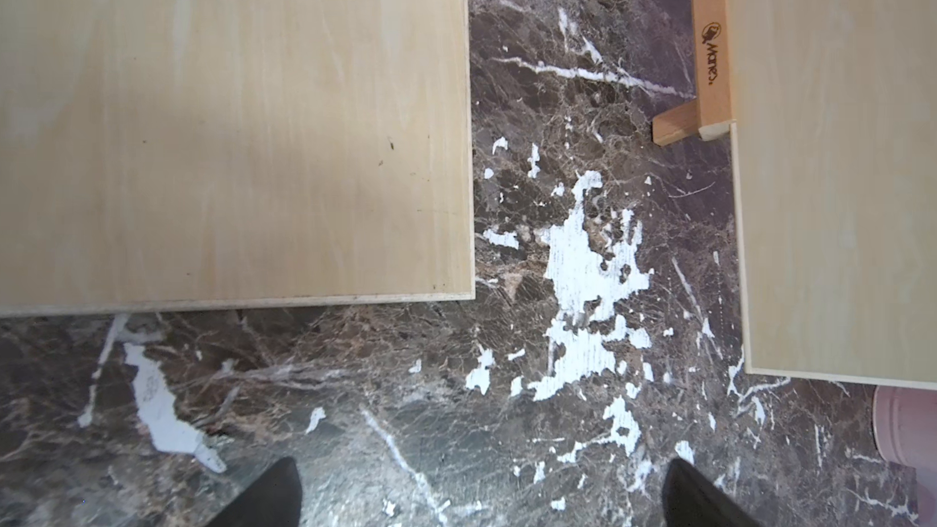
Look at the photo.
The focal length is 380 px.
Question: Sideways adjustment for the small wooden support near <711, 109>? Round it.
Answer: right by 15 cm

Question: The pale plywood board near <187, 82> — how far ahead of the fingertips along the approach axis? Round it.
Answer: 9 cm

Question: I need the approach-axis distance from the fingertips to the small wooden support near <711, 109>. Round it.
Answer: 21 cm

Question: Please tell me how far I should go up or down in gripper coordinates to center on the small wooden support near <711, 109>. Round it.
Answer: up by 6 cm

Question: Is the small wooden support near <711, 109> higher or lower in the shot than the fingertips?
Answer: higher

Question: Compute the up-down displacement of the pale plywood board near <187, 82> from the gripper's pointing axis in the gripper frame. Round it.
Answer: up by 8 cm

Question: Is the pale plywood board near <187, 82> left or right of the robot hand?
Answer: left

